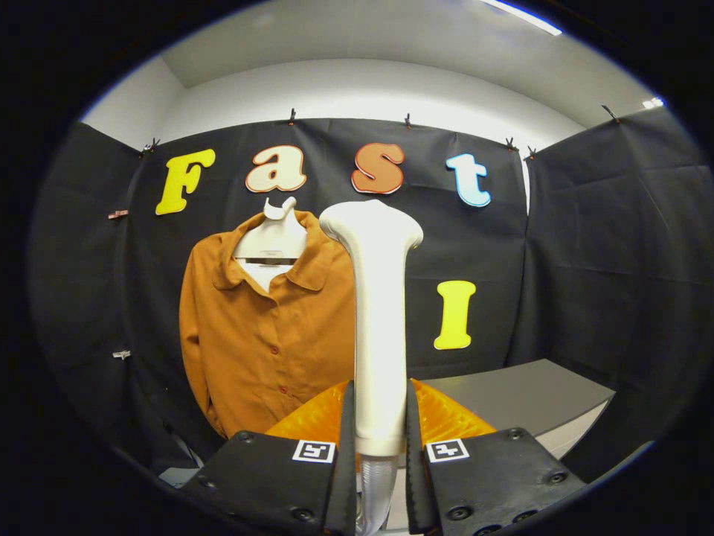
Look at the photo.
What distance separates the grey tabletop located at (526,397) from the camera? A rough figure will do.
Looking through the camera, the grey tabletop located at (526,397) is about 36 centimetres away.

What distance separates the white garment steamer located at (377,319) from the camera? A rough figure will do.
Looking through the camera, the white garment steamer located at (377,319) is about 13 centimetres away.

What distance separates the orange-brown buttoned shirt located at (265,335) from the camera? A rough figure will do.
Looking through the camera, the orange-brown buttoned shirt located at (265,335) is about 41 centimetres away.

